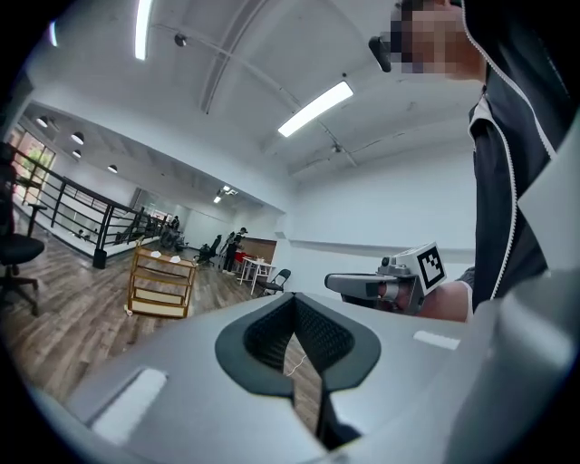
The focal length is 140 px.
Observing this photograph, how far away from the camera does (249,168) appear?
2799 millimetres

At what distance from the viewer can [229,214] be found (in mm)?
6445

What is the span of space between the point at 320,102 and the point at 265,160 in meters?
1.995

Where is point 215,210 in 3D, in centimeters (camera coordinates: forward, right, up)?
(604.2, -367.6, 81.5)

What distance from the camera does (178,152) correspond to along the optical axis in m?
1.879

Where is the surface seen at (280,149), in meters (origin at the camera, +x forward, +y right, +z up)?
(2.894, -0.256, 1.821)

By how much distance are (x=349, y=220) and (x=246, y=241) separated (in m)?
4.237

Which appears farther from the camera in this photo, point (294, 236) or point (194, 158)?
point (294, 236)

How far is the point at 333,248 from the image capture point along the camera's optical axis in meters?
2.495

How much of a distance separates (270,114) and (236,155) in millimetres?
1092

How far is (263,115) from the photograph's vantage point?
216.4cm

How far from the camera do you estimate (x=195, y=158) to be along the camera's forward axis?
2084mm

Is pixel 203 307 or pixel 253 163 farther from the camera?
pixel 253 163

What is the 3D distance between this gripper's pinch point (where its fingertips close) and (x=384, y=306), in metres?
0.186

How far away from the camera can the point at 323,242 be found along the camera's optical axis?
2.575m

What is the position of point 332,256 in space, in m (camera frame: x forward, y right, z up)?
(2.456, 0.758, -0.533)

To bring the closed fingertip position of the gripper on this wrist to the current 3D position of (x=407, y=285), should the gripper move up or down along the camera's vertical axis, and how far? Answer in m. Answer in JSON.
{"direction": "down", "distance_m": 0.037}

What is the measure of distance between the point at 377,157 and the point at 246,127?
2749 mm

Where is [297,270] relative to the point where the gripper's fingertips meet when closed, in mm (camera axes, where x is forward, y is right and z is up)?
(2812, 128, -897)

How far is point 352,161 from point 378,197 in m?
0.838

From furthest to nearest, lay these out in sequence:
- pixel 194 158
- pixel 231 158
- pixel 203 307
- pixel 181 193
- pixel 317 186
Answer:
pixel 181 193, pixel 317 186, pixel 231 158, pixel 194 158, pixel 203 307

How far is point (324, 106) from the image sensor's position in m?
1.320

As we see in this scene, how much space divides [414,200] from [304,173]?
2.508 m

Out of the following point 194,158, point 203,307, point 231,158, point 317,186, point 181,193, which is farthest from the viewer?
point 181,193

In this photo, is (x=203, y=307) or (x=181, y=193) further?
(x=181, y=193)

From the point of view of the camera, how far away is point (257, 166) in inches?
114.74

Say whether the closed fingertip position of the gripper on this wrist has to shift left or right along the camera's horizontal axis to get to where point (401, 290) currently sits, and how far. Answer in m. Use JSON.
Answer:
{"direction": "right", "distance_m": 0.159}
